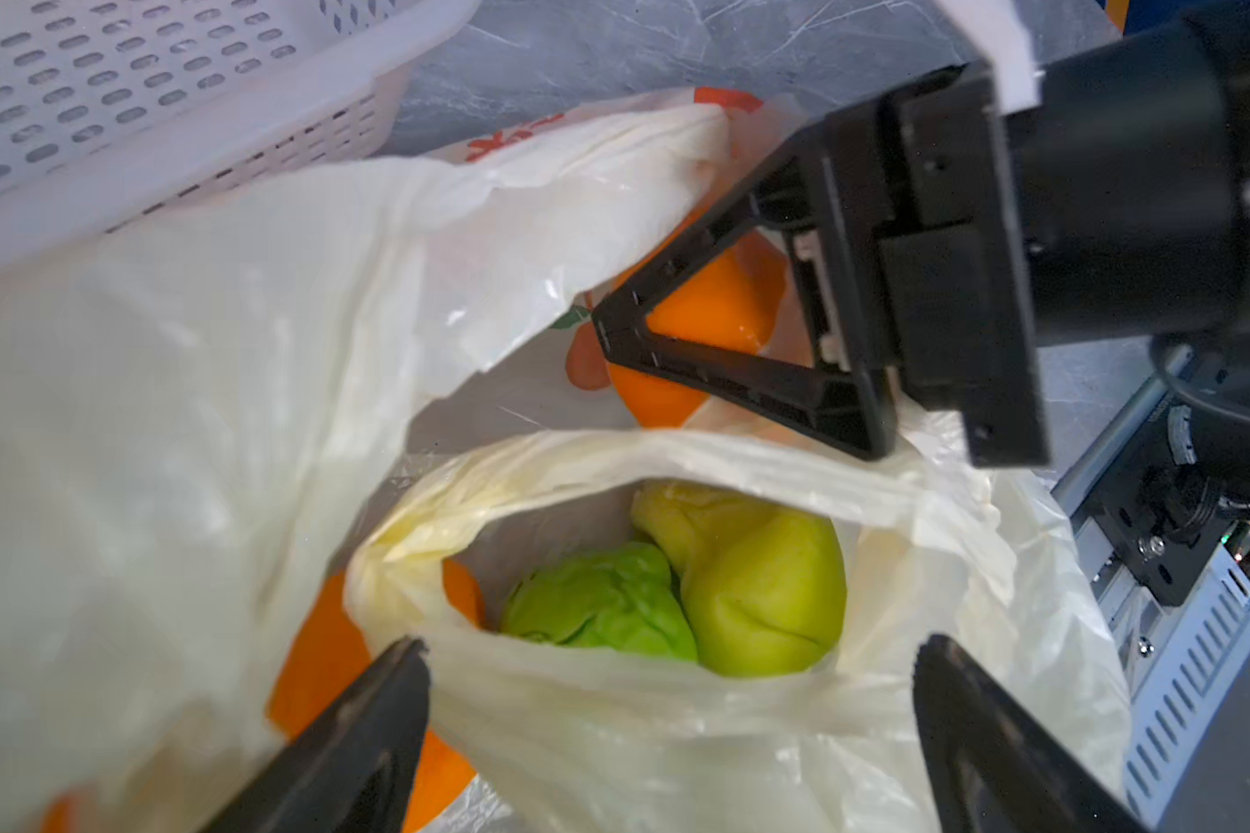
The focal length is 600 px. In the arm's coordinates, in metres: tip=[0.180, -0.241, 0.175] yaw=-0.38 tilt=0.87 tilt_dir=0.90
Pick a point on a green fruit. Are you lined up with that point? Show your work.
Green fruit: at (597, 602)
Where the gripper would land if it went straight down: (555, 621)
Gap right in the picture ≈ 0.014 m
Gap up in the picture ≈ 0.006 m
Picture right, in the arm's axes = (cos(yaw), sin(yaw)) = (cos(-0.38), sin(-0.38)) = (0.929, -0.371)
Picture up, in the arm's axes = (-sin(yaw), cos(yaw)) = (0.371, 0.929)
Move = gap right × picture right + gap up × picture up = 0.014 × (0.929, -0.371) + 0.006 × (0.371, 0.929) = (0.015, 0.000) m
New position = tip + move = (0.180, -0.241) + (0.015, 0.000) = (0.195, -0.241) m
Distance to move = √(0.015² + 0.000²) = 0.015 m
Lined up (within 0.02 m)? 0.015 < 0.02, so yes
